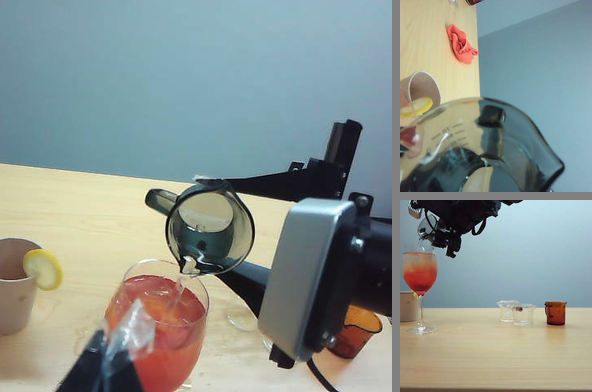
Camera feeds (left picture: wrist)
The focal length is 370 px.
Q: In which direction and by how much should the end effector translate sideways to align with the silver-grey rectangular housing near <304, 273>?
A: My estimate is 0.078 metres to the right.
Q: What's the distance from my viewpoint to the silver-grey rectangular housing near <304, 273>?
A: Estimated at 0.162 metres.
